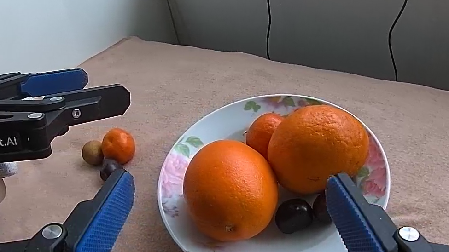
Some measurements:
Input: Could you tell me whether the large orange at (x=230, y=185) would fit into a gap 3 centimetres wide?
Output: nope
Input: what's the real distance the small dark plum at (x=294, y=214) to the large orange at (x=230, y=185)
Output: 5.5 centimetres
